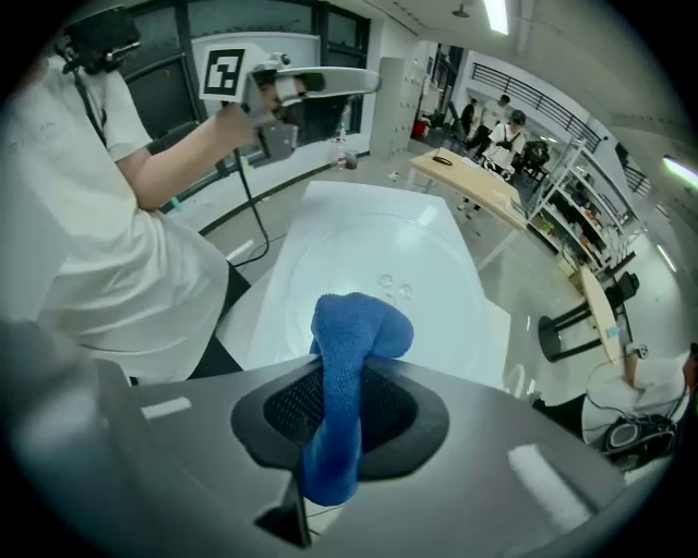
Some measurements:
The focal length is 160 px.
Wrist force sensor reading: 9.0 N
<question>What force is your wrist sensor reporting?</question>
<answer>The wrist sensor reports 9.0 N.</answer>
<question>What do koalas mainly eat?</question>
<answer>Eucalyptus leaves</answer>
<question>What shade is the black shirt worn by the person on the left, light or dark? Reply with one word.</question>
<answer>Light</answer>
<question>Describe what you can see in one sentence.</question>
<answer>A blue cloth hangs in the gripper above a white table, with a person in a pale shirt holding a device on the left and more people, tables and shelves in the room behind.</answer>
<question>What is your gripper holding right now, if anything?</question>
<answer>A blue cloth</answer>
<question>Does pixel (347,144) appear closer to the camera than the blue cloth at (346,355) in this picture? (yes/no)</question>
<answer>No</answer>
